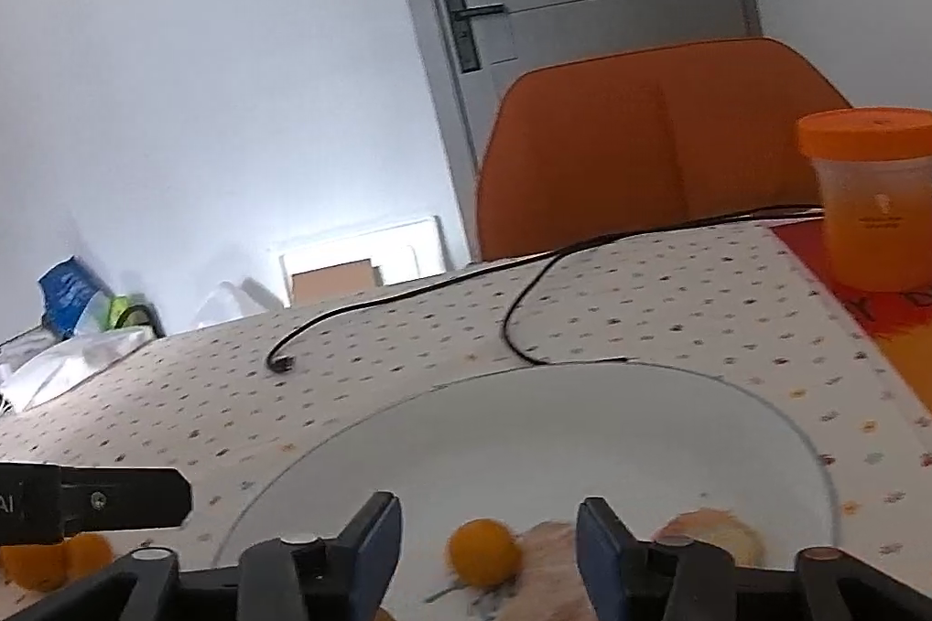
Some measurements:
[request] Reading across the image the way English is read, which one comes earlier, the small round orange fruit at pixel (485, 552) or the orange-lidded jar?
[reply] the small round orange fruit
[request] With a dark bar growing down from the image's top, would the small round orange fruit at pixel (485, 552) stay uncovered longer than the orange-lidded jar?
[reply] yes
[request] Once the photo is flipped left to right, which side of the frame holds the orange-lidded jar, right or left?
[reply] left
